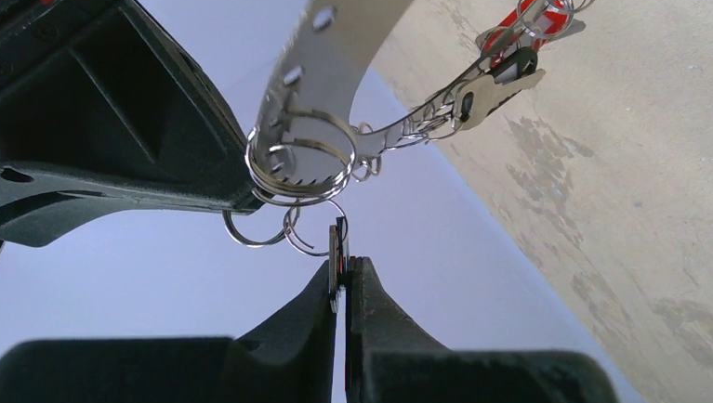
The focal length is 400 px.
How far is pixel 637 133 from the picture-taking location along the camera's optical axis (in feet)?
0.89

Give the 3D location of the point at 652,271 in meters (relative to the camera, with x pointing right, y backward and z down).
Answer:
(0.267, -0.348, 0.063)

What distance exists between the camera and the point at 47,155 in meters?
0.14

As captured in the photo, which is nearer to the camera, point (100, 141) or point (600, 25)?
point (100, 141)

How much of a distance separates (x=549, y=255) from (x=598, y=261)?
0.12 m

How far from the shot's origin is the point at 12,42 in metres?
0.12

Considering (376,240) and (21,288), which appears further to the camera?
(21,288)

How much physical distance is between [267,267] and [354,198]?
205mm

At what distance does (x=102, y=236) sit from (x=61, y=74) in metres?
0.79

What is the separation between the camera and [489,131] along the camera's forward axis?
1.596 ft

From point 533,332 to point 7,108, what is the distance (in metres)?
0.68

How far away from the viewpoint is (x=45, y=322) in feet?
2.51

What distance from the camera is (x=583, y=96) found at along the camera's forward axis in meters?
0.30

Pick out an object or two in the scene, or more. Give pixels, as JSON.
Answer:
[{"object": "keyring", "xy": [336, 41]}, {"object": "thin black-headed key", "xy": [336, 254]}]

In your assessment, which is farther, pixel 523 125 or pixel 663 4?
pixel 523 125

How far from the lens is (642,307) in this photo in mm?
399

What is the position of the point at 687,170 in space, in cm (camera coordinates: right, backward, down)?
(21.7, -25.1, -2.0)

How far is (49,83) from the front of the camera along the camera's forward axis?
13.2 cm
